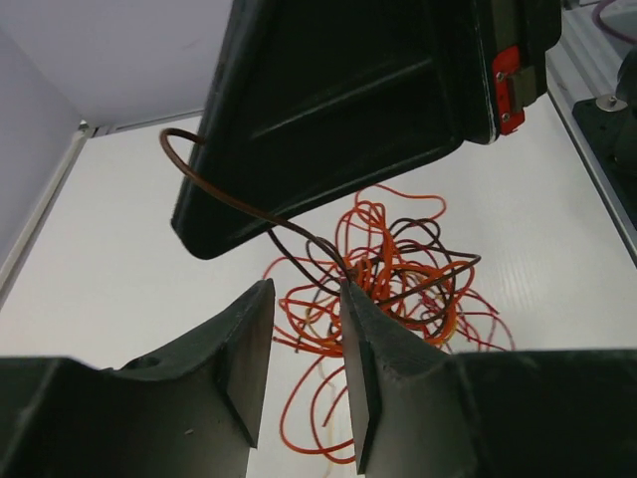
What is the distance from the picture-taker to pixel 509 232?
15.06 inches

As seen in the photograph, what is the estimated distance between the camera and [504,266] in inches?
14.35

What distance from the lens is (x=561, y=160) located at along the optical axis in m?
0.41

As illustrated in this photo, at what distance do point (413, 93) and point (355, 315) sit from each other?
61 millimetres

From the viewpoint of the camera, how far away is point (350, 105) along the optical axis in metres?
0.10

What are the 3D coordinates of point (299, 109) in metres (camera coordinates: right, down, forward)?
(-0.006, -0.034, 0.097)

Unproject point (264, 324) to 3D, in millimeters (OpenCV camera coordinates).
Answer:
(-20, 28, 138)

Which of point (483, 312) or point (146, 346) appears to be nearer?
point (483, 312)

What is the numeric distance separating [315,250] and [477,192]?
0.18 meters

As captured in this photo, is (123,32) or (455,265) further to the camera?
(123,32)

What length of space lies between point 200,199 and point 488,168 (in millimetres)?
402

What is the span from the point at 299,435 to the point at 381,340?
0.28 metres

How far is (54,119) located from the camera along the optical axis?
0.64 metres

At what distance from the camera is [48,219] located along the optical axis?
0.56 m

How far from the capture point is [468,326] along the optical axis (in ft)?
1.12

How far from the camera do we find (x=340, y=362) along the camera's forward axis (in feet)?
1.14

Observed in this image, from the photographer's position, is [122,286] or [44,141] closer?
[122,286]
